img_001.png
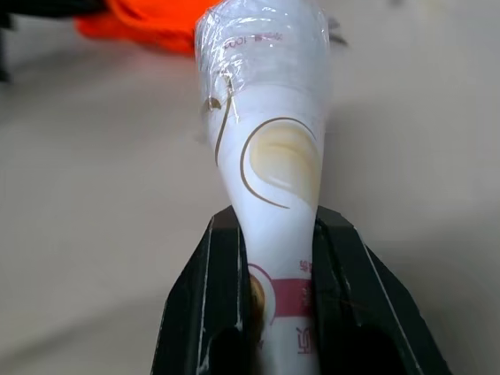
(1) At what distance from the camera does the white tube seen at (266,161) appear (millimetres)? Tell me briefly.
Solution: The distance between the lens and the white tube seen at (266,161) is 74 mm.
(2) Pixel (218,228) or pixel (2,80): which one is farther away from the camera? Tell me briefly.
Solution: Between pixel (218,228) and pixel (2,80), the greater distance from the camera belongs to pixel (2,80).
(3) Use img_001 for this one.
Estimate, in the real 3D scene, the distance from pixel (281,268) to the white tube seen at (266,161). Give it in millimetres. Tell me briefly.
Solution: Straight-line distance, pixel (281,268) to the white tube seen at (266,161): 23 mm.
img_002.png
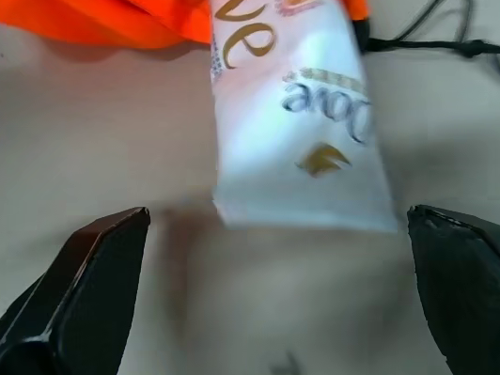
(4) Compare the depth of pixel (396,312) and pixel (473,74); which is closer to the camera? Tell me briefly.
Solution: The nearer to the camera, of pixel (396,312) and pixel (473,74), is pixel (396,312).
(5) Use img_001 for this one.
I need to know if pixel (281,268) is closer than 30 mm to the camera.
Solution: No.
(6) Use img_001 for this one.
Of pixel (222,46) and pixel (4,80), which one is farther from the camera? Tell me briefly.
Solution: Out of pixel (4,80) and pixel (222,46), the one further from the camera is pixel (4,80).
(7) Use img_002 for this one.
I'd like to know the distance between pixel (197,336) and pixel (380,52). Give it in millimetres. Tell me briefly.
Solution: The Euclidean distance from pixel (197,336) to pixel (380,52) measures 109 mm.
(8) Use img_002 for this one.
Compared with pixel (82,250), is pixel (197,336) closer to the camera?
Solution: No.
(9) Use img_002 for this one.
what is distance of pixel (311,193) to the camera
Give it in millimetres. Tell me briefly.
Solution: Pixel (311,193) lies at roughly 88 mm from the camera.
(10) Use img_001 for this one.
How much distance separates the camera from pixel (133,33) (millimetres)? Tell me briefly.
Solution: Pixel (133,33) appears at a camera distance of 236 mm.
